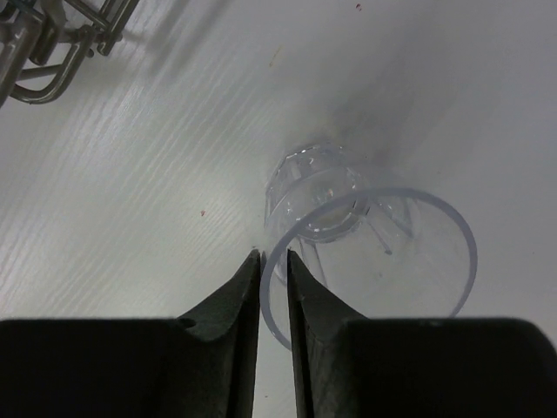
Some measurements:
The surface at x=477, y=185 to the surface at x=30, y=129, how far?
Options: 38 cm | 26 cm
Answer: 26 cm
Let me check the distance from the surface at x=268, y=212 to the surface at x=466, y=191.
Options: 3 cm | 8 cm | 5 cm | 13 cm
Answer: 13 cm
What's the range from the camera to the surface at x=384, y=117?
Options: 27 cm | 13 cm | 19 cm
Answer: 19 cm
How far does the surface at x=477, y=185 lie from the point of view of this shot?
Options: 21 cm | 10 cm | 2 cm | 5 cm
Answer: 21 cm
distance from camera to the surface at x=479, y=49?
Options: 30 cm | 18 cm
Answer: 18 cm
